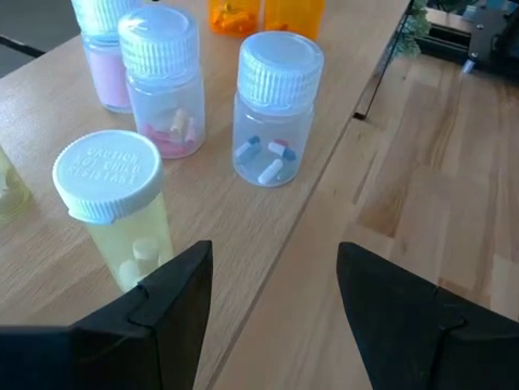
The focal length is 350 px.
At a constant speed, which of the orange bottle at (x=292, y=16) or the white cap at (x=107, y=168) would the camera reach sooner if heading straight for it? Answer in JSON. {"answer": "the white cap"}
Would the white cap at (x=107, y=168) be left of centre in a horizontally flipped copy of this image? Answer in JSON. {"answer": "no"}
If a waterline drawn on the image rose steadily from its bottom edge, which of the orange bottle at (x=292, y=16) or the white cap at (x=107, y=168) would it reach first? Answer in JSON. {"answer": "the white cap"}
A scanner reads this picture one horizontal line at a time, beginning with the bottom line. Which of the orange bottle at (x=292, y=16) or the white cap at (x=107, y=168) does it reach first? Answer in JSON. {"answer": "the white cap"}
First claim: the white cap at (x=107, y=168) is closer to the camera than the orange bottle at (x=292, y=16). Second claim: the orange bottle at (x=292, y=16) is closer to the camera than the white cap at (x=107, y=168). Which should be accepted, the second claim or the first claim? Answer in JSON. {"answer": "the first claim"}
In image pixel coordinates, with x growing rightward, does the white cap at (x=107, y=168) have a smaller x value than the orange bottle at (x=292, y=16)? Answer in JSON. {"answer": "yes"}
